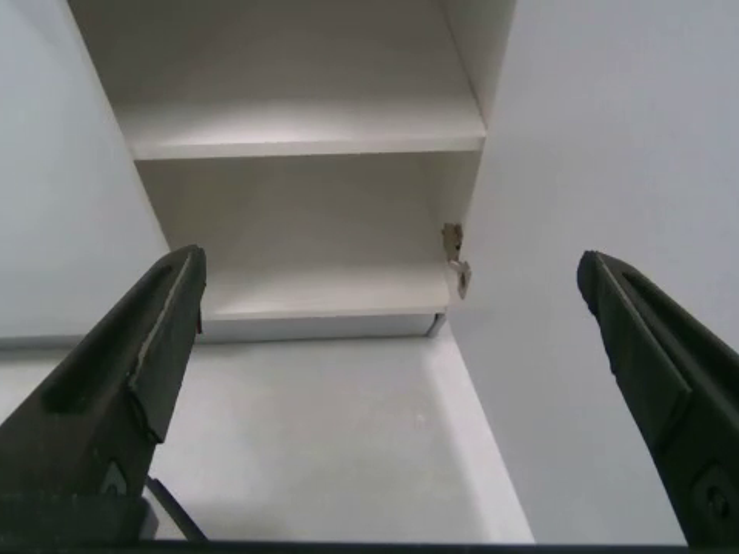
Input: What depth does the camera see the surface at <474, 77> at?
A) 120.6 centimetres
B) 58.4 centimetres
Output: B
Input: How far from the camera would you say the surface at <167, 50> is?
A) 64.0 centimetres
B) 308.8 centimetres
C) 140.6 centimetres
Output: A
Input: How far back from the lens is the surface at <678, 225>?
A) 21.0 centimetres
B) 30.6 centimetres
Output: B
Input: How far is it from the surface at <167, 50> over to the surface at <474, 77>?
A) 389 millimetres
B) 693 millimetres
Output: A
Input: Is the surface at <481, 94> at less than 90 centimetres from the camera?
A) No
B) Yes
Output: B
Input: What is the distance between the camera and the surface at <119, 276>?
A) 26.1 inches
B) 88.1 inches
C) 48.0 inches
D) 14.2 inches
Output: A
